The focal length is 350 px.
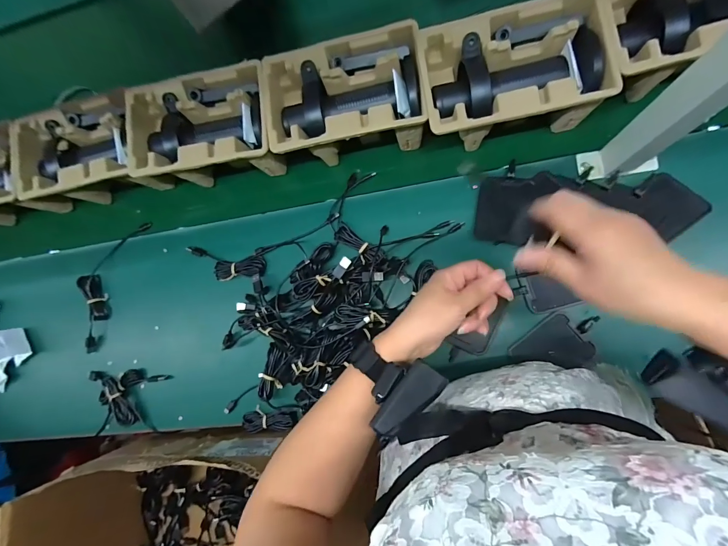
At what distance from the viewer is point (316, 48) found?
1.657 ft

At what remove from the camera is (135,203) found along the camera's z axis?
71.7cm

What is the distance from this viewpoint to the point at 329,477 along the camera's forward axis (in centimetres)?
29.3

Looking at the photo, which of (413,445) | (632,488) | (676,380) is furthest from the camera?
(413,445)

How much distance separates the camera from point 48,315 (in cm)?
76.8

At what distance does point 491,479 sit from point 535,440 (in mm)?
117

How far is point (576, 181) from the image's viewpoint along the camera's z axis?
49.0 centimetres

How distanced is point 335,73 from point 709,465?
21.25 inches

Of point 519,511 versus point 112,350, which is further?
point 112,350

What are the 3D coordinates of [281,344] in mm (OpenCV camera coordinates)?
(-124, 108, 527)

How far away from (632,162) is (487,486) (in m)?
0.464

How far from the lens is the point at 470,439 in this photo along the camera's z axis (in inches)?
12.21

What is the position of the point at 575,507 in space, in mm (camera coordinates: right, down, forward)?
(101, 112, 164)

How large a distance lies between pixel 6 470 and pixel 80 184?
799mm

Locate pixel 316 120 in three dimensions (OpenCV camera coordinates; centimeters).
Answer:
(-6.7, -21.5, 50.4)

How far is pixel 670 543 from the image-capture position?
143mm

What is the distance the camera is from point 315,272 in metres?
0.545

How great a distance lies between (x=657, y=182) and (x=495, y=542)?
51.0cm

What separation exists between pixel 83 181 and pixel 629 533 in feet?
2.524

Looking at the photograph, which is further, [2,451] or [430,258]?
[2,451]

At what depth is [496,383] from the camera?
1.144ft

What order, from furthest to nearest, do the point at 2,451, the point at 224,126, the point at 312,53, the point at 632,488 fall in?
the point at 2,451
the point at 224,126
the point at 312,53
the point at 632,488
